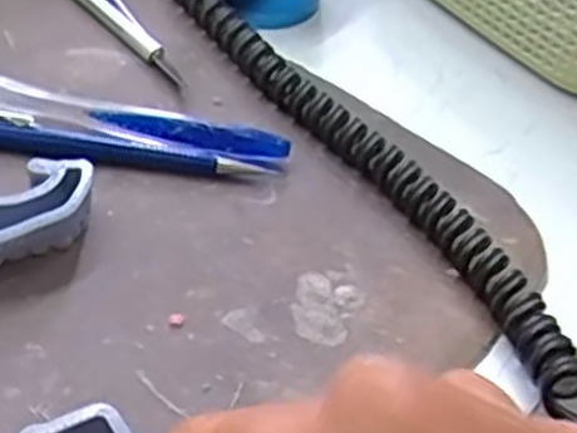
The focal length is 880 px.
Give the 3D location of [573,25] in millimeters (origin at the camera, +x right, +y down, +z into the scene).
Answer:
(109, -74, 351)

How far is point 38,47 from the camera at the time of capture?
333mm

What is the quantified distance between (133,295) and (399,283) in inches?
3.30

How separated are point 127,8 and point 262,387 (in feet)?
0.60

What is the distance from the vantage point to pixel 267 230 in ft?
0.94

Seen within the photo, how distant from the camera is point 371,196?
30.8 cm

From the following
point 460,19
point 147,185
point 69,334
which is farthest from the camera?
point 460,19

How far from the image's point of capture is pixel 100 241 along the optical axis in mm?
269

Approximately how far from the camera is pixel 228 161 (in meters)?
0.30

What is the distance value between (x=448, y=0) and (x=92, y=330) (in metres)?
0.23

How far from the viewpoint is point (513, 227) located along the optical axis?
1.009 ft

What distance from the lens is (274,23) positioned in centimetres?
37.3

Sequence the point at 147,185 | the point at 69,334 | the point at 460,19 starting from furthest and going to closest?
the point at 460,19
the point at 147,185
the point at 69,334

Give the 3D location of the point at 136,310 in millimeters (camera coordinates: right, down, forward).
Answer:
(-44, 27, 253)

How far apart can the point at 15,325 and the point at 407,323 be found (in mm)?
115

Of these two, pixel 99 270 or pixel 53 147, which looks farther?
pixel 53 147

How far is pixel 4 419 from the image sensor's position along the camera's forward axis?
0.728 feet

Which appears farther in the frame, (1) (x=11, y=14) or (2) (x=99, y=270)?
(1) (x=11, y=14)

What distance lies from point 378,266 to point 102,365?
9.5 centimetres

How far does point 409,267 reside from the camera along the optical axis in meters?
0.29

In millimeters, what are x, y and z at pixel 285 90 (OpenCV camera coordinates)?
(-1, -47, 330)

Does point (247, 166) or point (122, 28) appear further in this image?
point (122, 28)

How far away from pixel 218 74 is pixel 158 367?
141mm
